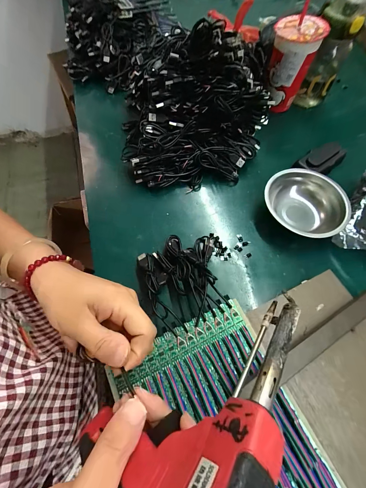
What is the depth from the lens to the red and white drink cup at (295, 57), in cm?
44.9
